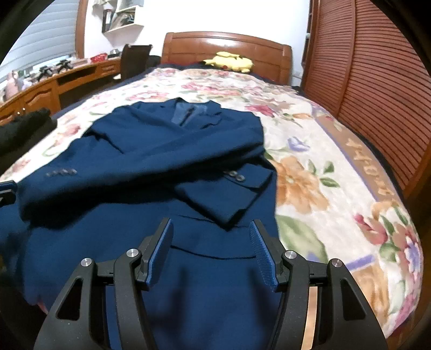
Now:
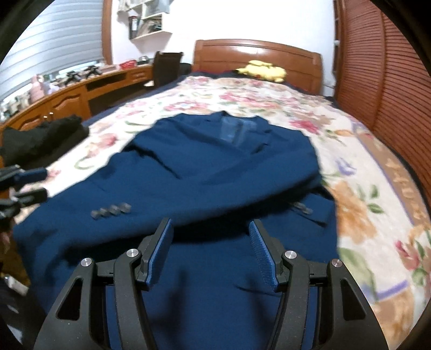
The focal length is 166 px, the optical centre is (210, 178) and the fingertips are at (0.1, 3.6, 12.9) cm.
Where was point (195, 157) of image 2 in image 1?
[141, 136]
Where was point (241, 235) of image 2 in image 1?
[171, 198]
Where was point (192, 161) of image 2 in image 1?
[138, 140]
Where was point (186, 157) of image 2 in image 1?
[133, 137]
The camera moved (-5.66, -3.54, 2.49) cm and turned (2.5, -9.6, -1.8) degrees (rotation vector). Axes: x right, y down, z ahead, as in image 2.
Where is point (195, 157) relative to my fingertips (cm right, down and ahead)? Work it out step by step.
Same point in image 1: (141, 136)
Lens distortion: too large to triangulate
Depth by eye: about 31.6 cm
Right of the camera = (x - centre x) * depth / focal length = (195 - 210) * 31.6 / 166 = -2.9 cm
Down from the camera = (y - centre y) * depth / focal length = (157 - 178) * 31.6 / 166 = -4.0 cm
Offset = (right, down, depth) - fingertips = (-2.9, -4.0, 31.6) - (0.1, 3.6, 12.9) = (-3.0, -7.6, 18.7) cm
Between the fingers? no
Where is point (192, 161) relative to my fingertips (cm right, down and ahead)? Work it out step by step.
Same point in image 1: (138, 140)
Lens distortion: too large to triangulate
Depth by eye: about 30.2 cm
Right of the camera = (x - centre x) * depth / focal length = (192 - 210) * 30.2 / 166 = -3.3 cm
Down from the camera = (y - centre y) * depth / focal length = (161 - 178) * 30.2 / 166 = -3.1 cm
Offset = (right, down, depth) - fingertips = (-3.3, -3.1, 30.2) - (0.1, 3.6, 12.9) = (-3.4, -6.7, 17.3) cm
Between the fingers? no
